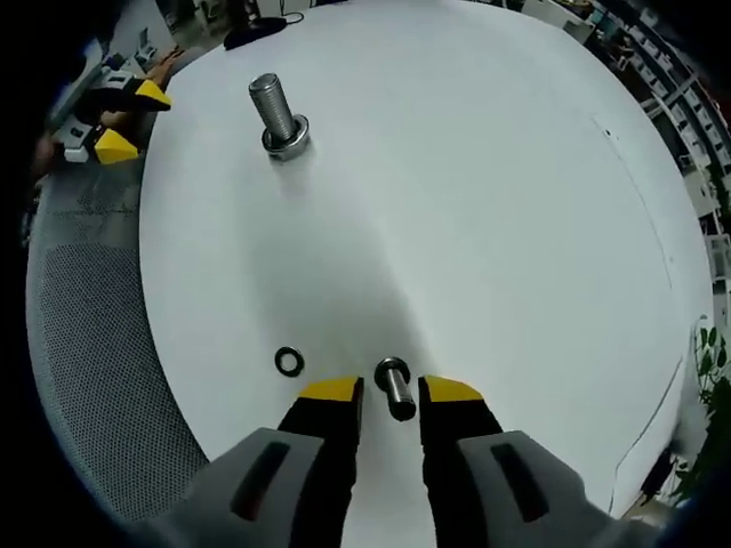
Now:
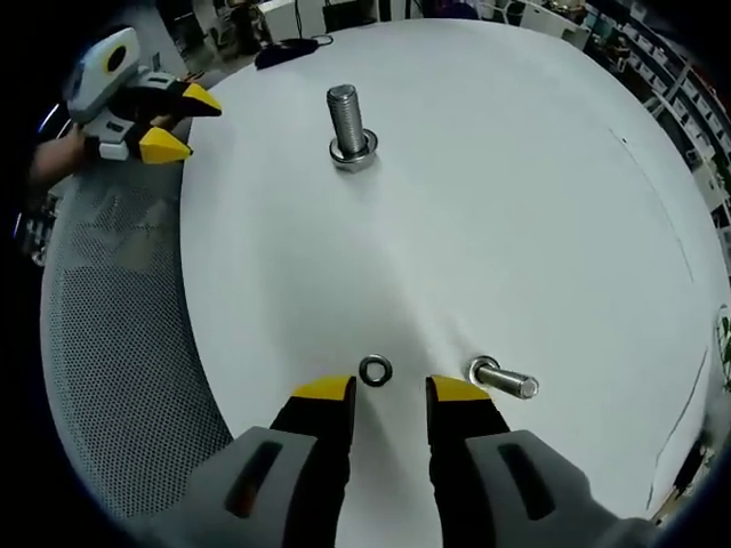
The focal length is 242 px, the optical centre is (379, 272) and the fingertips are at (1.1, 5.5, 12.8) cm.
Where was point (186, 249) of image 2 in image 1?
[144, 242]
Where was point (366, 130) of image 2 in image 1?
[299, 116]
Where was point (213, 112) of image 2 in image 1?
[163, 107]
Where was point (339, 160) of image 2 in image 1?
[269, 149]
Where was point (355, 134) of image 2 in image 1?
[283, 121]
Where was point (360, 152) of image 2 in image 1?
[290, 139]
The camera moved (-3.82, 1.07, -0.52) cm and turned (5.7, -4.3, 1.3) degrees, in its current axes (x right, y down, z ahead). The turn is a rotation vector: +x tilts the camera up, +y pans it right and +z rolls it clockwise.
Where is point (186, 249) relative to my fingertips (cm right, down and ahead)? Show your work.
Same point in image 1: (144, 242)
Lens distortion: too large to triangulate
Depth ≈ 17.1 cm
Right of the camera ≈ -17.9 cm
Down from the camera ≈ -2.1 cm
From the fingertips = (right, down, depth) - fingertips = (-17.9, -2.1, 17.1) - (1.1, 5.5, 12.8) = (-19.0, -7.6, 4.3) cm
Is that point where the fingertips would close? no
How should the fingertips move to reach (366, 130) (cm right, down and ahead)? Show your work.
Same point in image 1: (299, 116)
Lens distortion: too large to triangulate
Depth ≈ 16.4 cm
Right of the camera ≈ -1.0 cm
Down from the camera ≈ -11.0 cm
From the fingertips = (right, down, depth) - fingertips = (-1.0, -11.0, 16.4) - (1.1, 5.5, 12.8) = (-2.1, -16.5, 3.6) cm
Is that point where the fingertips would close? no
